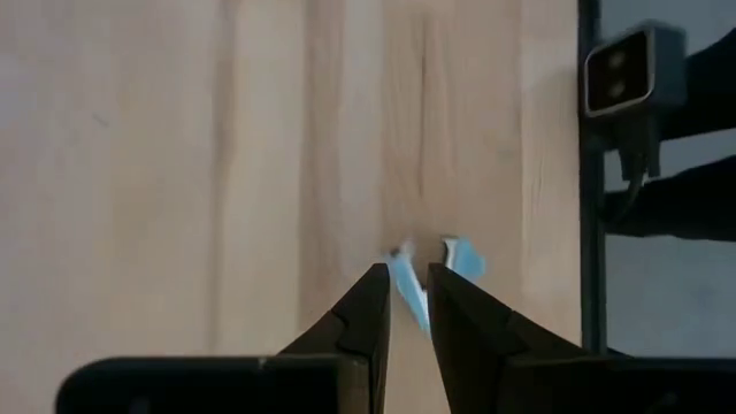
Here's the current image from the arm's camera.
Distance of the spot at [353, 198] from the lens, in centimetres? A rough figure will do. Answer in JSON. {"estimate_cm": 22}
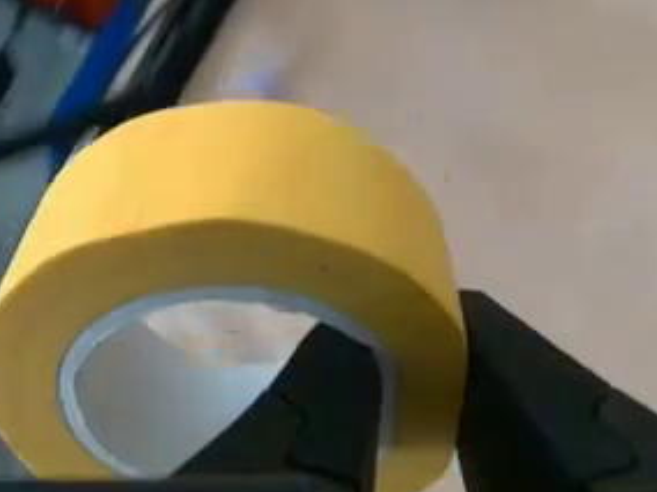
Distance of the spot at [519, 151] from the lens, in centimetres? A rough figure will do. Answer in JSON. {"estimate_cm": 32}
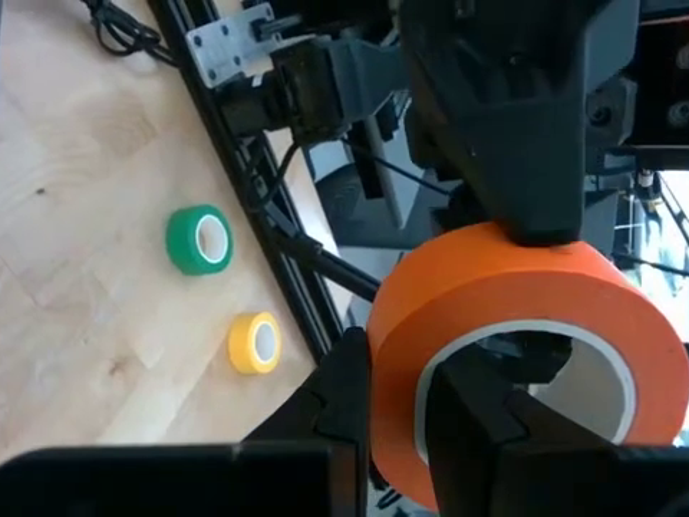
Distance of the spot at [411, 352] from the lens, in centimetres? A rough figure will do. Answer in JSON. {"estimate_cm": 9}
